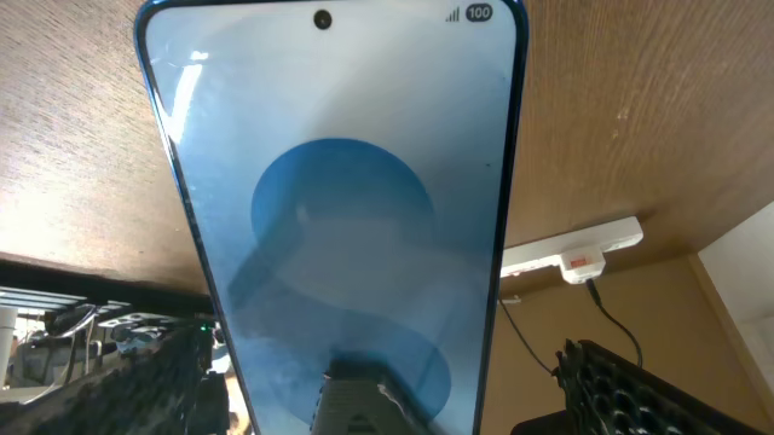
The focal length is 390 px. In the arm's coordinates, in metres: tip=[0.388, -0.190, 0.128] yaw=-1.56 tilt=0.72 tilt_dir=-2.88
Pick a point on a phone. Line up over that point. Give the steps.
Phone: at (302, 170)
Where the gripper would land: (372, 296)
Error right in the image ≈ -0.010 m
Error up in the image ≈ 0.026 m
Image right, in the arm's axes = (cos(yaw), sin(yaw)) = (cos(-1.56), sin(-1.56)) = (0.011, -1.000)
Image up, in the arm's axes = (-sin(yaw), cos(yaw)) = (1.000, 0.011)
Move = error right · image right + error up · image up = -0.010 · (0.011, -1.000) + 0.026 · (1.000, 0.011) = (0.026, 0.010) m
Goal = tip + move = (0.388, -0.190) + (0.026, 0.010) = (0.414, -0.180) m
Distance to move = √(0.026² + 0.010²) = 0.028 m
Lined up before the move (within 0.02 m)? 0.028 ≥ 0.02, so no
